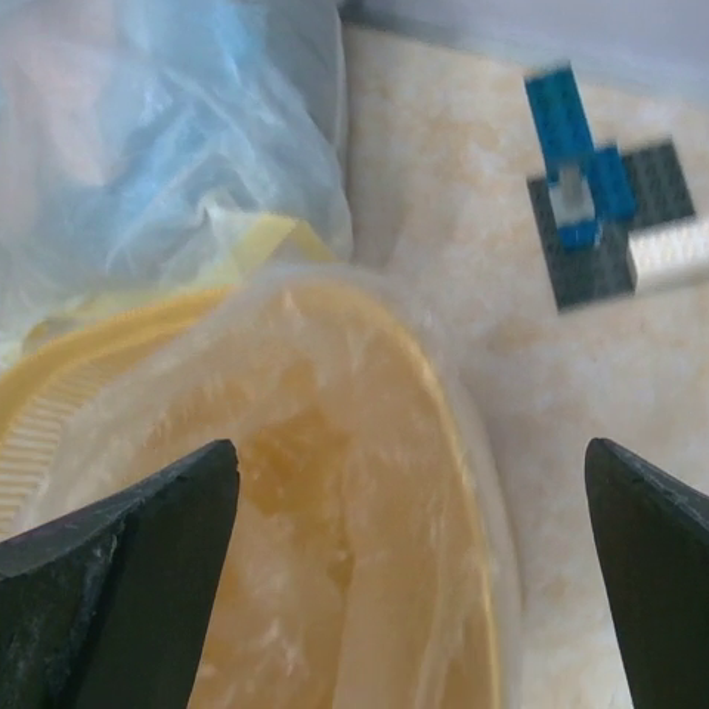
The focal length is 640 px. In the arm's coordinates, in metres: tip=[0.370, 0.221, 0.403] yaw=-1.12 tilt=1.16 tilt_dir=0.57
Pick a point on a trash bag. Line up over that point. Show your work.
Trash bag: pixel (146, 126)
Going straight down, the gripper lands at: (479, 482)
Error right in the image ~ -0.255 m
Error up in the image ~ 0.266 m
Image right, in the arm's axes = (cos(yaw), sin(yaw)) = (cos(-1.12), sin(-1.12)) = (0.436, -0.900)
Image up, in the arm's axes = (-sin(yaw), cos(yaw)) = (0.900, 0.436)
Move = error right * image right + error up * image up = -0.255 * (0.436, -0.900) + 0.266 * (0.900, 0.436) = (0.128, 0.345) m
Target = tip + move = (0.370, 0.221) + (0.128, 0.345) = (0.498, 0.566) m
Distance to move = sqrt(0.128**2 + 0.345**2) = 0.368 m
Lined up to begin with (within 0.02 m)? 0.368 >= 0.02, so no
